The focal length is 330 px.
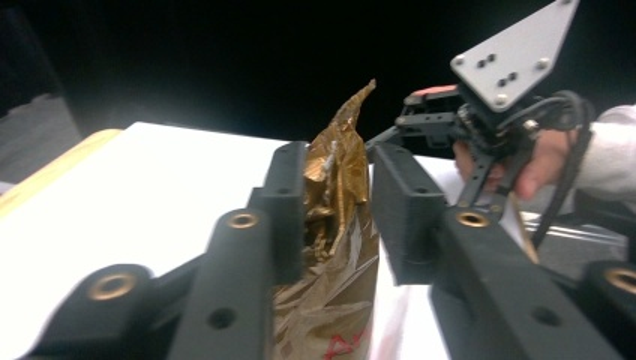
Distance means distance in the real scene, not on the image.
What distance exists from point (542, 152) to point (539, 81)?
0.218ft

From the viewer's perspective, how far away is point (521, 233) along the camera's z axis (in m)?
0.316

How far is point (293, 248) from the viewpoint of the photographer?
0.278 ft

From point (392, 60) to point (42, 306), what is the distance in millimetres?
850

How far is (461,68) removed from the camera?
9.16 inches

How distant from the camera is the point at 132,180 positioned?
0.380 metres

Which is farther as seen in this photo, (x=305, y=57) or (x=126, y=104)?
(x=126, y=104)

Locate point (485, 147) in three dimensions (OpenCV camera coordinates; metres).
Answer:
(0.129, -0.024, 0.248)

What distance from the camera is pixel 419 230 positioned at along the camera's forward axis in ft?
0.275

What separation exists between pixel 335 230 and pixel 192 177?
32.0cm

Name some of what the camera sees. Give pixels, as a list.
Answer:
- gold wrapper (338, 248)

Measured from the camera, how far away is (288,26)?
3.039ft

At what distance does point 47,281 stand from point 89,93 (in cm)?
116.1

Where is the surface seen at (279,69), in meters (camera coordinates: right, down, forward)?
(-0.114, -0.341, 1.009)

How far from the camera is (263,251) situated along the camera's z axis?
0.217ft

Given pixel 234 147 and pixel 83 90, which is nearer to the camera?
pixel 234 147

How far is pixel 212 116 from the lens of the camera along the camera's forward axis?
3.912ft
